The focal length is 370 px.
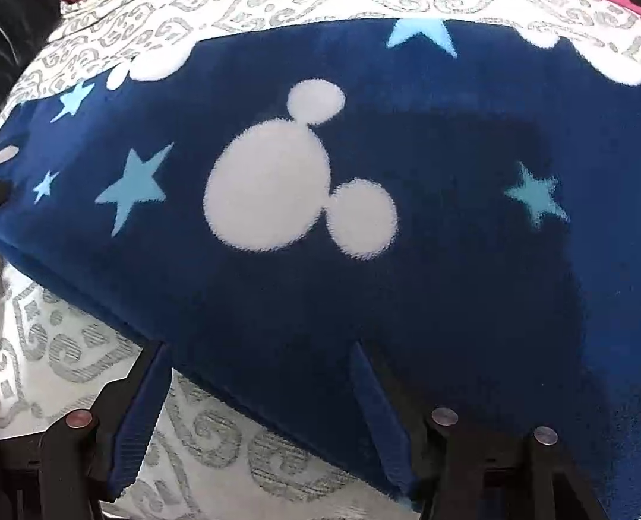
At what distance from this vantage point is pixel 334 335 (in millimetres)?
132

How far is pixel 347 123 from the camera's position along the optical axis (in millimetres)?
159

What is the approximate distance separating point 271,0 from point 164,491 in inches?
14.69

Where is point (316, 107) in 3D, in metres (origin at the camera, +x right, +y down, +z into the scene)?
(0.000, -0.073, 0.167)

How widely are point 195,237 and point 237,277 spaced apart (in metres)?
0.03

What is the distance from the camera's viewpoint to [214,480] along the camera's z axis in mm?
135

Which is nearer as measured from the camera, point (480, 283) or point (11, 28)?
point (480, 283)

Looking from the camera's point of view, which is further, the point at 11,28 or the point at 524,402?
the point at 11,28

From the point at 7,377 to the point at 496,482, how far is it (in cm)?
28.1

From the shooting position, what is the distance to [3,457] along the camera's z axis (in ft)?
0.17

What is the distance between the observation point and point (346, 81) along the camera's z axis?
167 millimetres

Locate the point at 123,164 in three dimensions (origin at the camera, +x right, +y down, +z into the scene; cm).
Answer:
(-11.4, -5.6, 18.7)

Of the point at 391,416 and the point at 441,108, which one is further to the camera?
the point at 441,108

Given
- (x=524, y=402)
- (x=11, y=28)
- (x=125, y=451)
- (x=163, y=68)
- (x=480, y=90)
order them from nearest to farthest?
(x=125, y=451), (x=524, y=402), (x=480, y=90), (x=163, y=68), (x=11, y=28)

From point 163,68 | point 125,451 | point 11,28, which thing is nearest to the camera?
point 125,451

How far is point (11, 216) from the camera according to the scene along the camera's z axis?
191 millimetres

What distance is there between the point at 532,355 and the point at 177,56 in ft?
0.87

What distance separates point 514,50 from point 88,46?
1.564 ft

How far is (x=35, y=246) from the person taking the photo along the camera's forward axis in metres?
0.18

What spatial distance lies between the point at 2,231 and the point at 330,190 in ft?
0.75

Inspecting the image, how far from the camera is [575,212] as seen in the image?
4.76 inches

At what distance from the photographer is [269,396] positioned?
0.430ft

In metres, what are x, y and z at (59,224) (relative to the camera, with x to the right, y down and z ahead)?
(-0.157, -0.021, 0.181)
